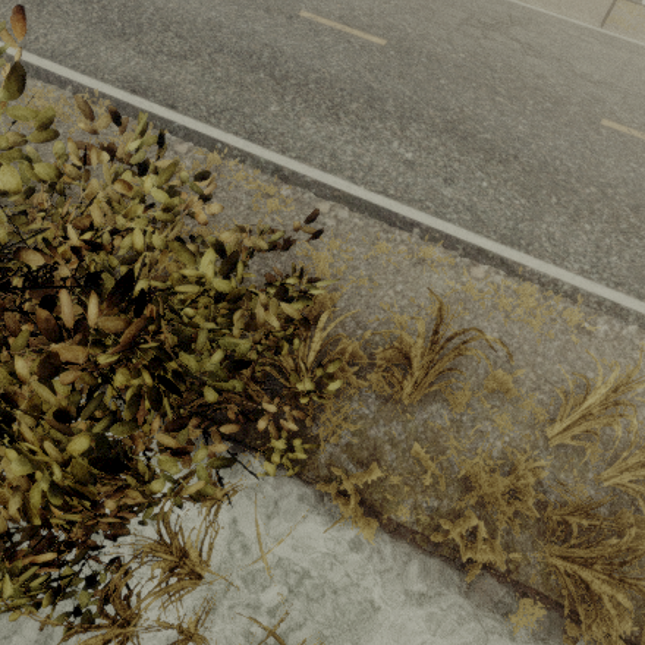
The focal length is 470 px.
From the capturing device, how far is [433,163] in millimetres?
6985

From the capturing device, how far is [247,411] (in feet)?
16.6

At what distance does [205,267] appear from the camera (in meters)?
2.82

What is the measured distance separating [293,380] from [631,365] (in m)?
4.29

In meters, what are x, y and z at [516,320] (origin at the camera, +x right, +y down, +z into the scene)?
(2.51, -0.03, 5.82)

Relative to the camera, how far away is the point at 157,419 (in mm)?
2689

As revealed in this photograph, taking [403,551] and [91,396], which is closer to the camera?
[91,396]

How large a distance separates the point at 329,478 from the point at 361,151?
4752 millimetres

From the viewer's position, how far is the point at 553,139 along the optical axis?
7363mm

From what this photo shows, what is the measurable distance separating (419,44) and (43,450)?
9.15m

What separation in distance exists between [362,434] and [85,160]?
3519 millimetres

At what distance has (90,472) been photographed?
253 centimetres

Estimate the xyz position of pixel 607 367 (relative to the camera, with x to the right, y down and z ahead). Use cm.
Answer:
(354, 56, 552)

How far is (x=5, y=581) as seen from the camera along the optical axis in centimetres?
303

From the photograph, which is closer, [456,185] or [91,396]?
[91,396]

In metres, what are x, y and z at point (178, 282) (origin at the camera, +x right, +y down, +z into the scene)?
(-0.84, -0.24, 2.87)

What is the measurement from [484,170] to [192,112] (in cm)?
455

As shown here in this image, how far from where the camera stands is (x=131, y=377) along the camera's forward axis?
2589mm

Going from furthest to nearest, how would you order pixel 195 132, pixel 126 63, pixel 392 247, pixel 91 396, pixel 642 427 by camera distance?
pixel 126 63 > pixel 195 132 > pixel 392 247 > pixel 642 427 > pixel 91 396

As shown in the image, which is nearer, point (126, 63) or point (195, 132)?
point (195, 132)

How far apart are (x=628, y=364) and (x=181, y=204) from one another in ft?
17.9

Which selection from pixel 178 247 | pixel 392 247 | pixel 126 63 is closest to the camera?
pixel 178 247

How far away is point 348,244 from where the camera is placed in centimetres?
636
